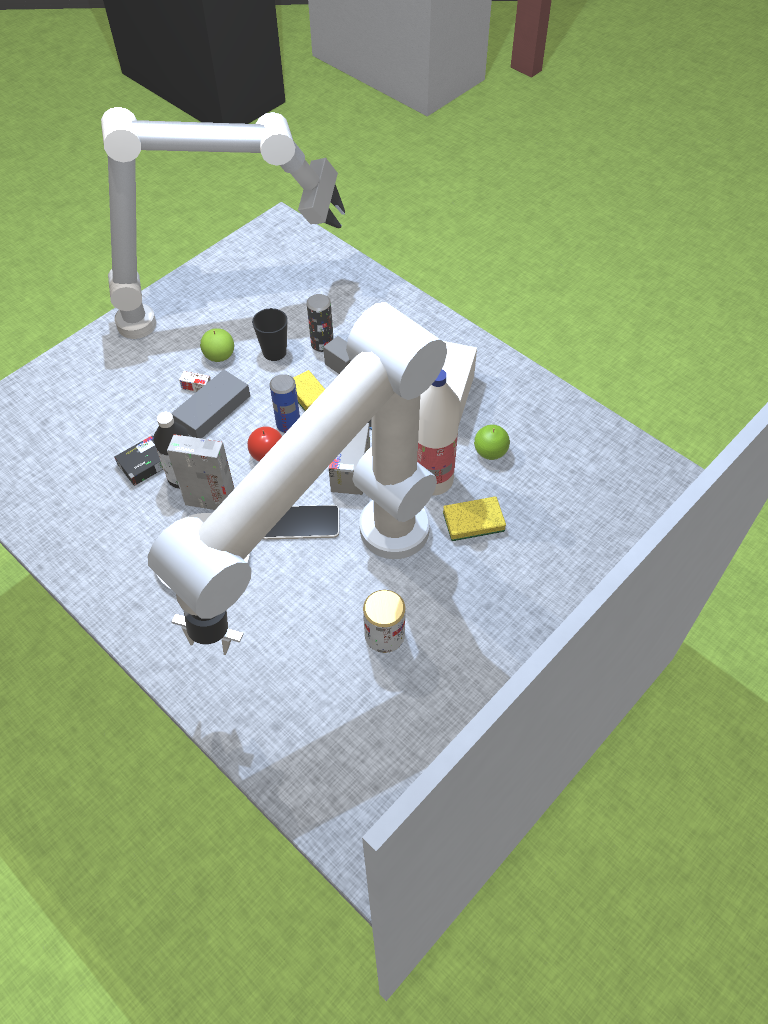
**Question:** How distant is the box seen at (211,404) from the can seen at (384,621) in m? Answer in a sentence.
**Answer:** The vector from the can seen at (384,621) to the box seen at (211,404) has a length of 0.67 meters.

**Question:** Kindly provide the distance between the point at (703,123) and the point at (299,382). Use m. Answer in a sentence.
**Answer:** Between the point at (703,123) and the point at (299,382), the distance is 2.73 meters.

**Question:** Distance between the point at (318,799) and the point at (138,446) please
Use m. Answer in a sentence.
**Answer:** Going straight from the point at (318,799) to the point at (138,446) covers 0.83 meters.

**Question:** how far is it the point at (10,81) to the point at (335,249)
Use m. Answer in a sentence.
**Answer:** In the real scene, the point at (10,81) and the point at (335,249) are separated by 2.65 meters, point to point.

